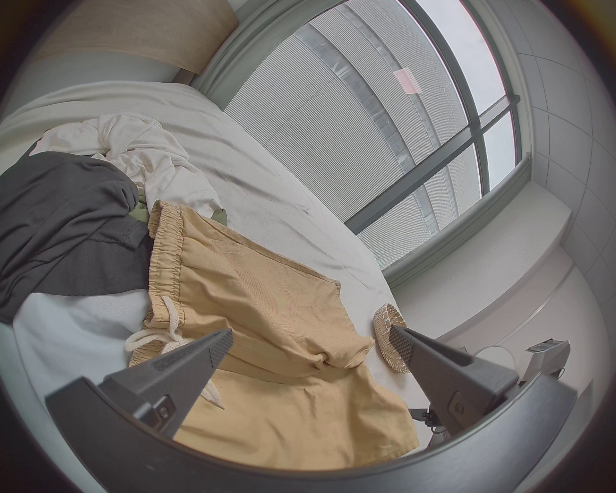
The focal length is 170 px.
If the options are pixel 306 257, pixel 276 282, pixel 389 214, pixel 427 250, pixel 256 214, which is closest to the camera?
pixel 276 282

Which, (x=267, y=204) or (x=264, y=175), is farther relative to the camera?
(x=264, y=175)

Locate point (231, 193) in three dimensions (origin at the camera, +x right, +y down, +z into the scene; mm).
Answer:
(-184, -128, 370)

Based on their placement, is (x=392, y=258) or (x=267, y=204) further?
(x=392, y=258)

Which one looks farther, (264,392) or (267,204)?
(267,204)

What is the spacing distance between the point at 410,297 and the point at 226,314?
2116mm

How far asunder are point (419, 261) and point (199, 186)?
2002mm

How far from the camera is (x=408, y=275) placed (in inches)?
67.65

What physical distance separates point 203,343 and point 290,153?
1215 millimetres

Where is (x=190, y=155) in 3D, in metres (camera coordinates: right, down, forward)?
(-0.279, -0.216, 0.314)

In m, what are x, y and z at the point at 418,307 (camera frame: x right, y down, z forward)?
(1.262, 0.694, 1.614)

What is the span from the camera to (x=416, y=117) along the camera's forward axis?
941 mm

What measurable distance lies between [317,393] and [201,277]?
0.240m

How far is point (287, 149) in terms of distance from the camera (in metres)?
1.044

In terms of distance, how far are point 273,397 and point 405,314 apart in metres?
2.007

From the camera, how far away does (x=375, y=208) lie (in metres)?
1.361

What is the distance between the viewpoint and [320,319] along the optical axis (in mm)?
348

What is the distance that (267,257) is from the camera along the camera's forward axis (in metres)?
0.339

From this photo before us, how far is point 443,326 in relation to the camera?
132.4 centimetres

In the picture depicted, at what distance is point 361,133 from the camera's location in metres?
1.020

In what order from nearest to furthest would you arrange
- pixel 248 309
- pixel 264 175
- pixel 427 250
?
1. pixel 248 309
2. pixel 264 175
3. pixel 427 250

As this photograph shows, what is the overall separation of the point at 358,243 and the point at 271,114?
3.665 ft

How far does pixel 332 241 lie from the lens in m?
0.751
